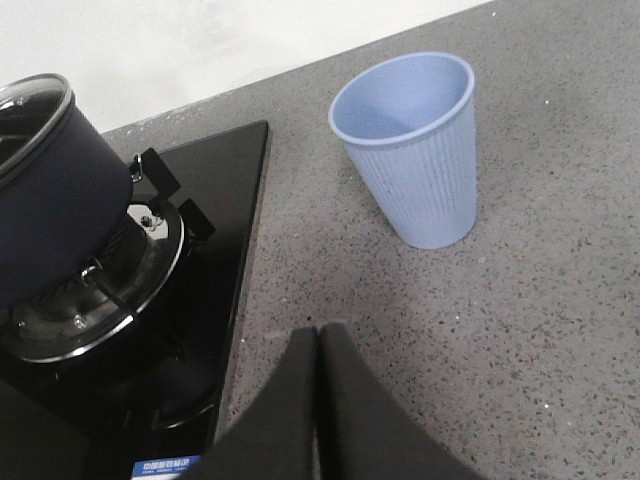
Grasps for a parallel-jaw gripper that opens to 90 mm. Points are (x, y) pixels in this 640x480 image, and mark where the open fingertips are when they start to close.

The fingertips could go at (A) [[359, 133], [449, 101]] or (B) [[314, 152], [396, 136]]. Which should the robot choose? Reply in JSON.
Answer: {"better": "B", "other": "too_narrow"}

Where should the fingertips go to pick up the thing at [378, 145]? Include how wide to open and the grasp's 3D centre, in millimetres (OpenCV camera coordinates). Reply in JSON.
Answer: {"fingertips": [[336, 145], [477, 99]], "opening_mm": 90, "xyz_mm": [50, -66, 305]}

